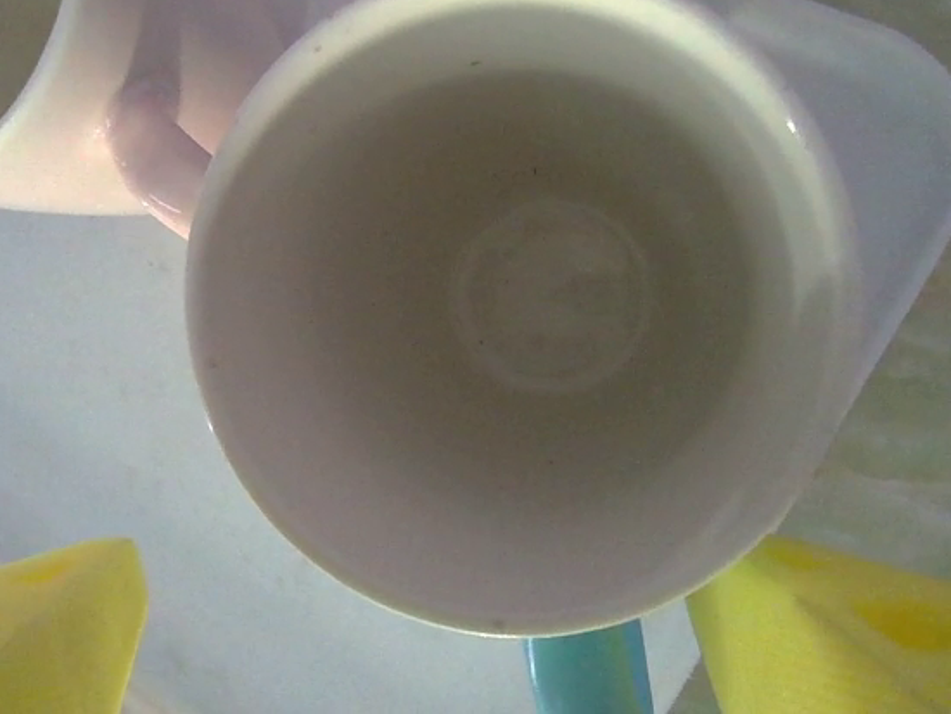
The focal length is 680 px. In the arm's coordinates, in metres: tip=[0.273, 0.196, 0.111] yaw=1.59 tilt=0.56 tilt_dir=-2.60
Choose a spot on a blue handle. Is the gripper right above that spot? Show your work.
Blue handle: at (588, 671)
Going straight down, the gripper lands at: (415, 563)
Gap right in the picture ≈ 0.023 m
Gap up in the picture ≈ -0.013 m
Picture right, in the arm's axes = (cos(yaw), sin(yaw)) = (cos(1.59), sin(1.59)) = (-0.019, 1.000)
Picture up, in the arm's axes = (-sin(yaw), cos(yaw)) = (-1.000, -0.019)
Move = gap right × picture right + gap up × picture up = 0.023 × (-0.019, 1.000) + (-0.013) × (-1.000, -0.019) = (0.013, 0.023) m
Goal = tip + move = (0.273, 0.196) + (0.013, 0.023) = (0.286, 0.219) m
Distance to move = √(0.013² + 0.023²) = 0.026 m
Lined up (within 0.02 m)? 0.026 ≥ 0.02, so no
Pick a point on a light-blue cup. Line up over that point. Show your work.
Light-blue cup: at (519, 280)
Going straight down, the gripper lands at: (415, 563)
Gap right in the picture ≈ 0.003 m
Gap up in the picture ≈ 0.045 m
Picture right, in the arm's axes = (cos(yaw), sin(yaw)) = (cos(1.59), sin(1.59)) = (-0.019, 1.000)
Picture up, in the arm's axes = (-sin(yaw), cos(yaw)) = (-1.000, -0.019)
Move = gap right × picture right + gap up × picture up = 0.003 × (-0.019, 1.000) + 0.045 × (-1.000, -0.019) = (-0.045, 0.002) m
Goal = tip + move = (0.273, 0.196) + (-0.045, 0.002) = (0.228, 0.198) m
Distance to move = √((-0.045)² + 0.002²) = 0.045 m
Already lined up (within 0.02 m)? 0.045 ≥ 0.02, so no
